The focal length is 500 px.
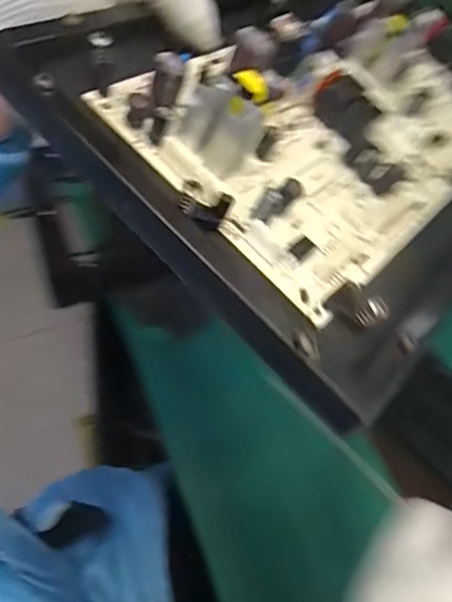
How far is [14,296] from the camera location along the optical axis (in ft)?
4.09

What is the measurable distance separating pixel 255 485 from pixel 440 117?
0.879ft

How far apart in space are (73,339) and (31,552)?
960 mm

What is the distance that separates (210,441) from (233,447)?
17 millimetres

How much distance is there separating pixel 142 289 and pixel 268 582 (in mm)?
263

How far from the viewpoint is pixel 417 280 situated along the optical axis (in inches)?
8.67

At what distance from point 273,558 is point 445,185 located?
0.26m

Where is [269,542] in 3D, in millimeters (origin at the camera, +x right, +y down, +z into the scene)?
(31, 174, 346)

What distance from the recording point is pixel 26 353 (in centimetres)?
126.1

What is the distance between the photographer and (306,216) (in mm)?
212

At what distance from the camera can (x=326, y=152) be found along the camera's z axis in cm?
24.5

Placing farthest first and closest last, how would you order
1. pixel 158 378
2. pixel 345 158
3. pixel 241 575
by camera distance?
pixel 158 378, pixel 241 575, pixel 345 158

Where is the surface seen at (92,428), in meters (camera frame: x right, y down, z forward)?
(-0.315, 0.303, 1.131)

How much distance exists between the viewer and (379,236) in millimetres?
225

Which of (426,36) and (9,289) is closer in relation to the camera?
(426,36)

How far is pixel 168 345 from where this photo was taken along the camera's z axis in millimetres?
427

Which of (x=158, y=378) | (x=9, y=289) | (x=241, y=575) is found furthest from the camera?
(x=9, y=289)

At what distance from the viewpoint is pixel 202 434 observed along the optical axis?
369mm

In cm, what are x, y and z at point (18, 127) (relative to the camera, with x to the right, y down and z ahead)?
(-11.1, -9.2, 26.7)

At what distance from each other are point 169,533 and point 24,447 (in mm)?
830

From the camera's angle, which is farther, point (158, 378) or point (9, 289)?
point (9, 289)

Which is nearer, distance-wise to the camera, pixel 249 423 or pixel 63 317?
pixel 249 423

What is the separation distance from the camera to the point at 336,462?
0.36 meters
